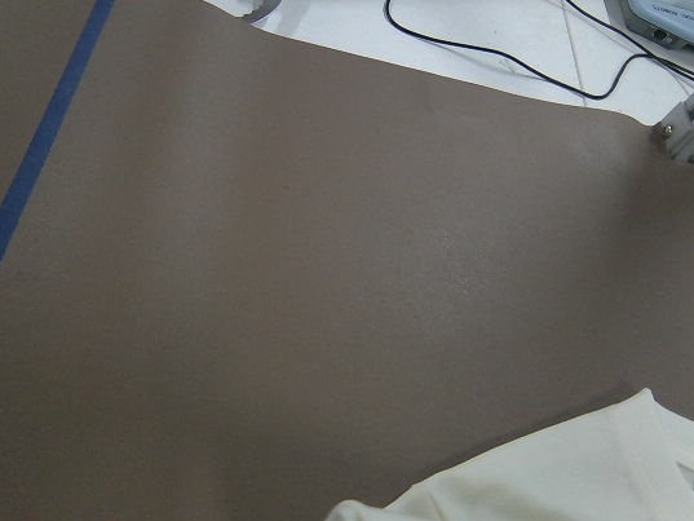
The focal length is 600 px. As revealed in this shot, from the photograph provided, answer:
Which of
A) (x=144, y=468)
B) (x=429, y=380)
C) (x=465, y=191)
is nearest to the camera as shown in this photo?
(x=144, y=468)

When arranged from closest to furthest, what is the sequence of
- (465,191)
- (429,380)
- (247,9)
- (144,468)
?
(144,468) < (429,380) < (465,191) < (247,9)

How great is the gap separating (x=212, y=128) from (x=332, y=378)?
5.88 inches

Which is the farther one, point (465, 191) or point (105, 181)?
point (465, 191)

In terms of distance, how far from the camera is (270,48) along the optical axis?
1.194 ft

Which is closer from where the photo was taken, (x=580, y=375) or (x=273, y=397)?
(x=273, y=397)

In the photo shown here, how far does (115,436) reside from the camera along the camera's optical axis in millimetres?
231

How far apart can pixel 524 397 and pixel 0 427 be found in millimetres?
223

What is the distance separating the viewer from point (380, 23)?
0.58 metres

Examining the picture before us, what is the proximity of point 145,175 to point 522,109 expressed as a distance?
0.802 ft

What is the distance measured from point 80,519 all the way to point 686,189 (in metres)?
0.39

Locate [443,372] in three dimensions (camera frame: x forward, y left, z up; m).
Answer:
(0.282, -0.045, -0.052)

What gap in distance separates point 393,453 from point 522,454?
0.197 feet

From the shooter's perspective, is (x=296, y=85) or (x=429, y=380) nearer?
(x=429, y=380)

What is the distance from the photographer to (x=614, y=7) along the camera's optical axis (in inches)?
27.66

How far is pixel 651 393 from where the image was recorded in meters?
0.31

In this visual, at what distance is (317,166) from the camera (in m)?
0.33

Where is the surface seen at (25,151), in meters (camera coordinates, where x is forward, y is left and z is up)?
(0.283, 0.154, 0.052)

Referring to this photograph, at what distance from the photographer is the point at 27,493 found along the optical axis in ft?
0.70

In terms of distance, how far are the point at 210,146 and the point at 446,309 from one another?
148 mm

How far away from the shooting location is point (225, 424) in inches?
9.61

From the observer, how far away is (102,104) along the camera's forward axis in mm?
309

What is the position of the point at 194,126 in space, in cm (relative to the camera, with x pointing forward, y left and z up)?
(31.7, 8.1, 7.2)
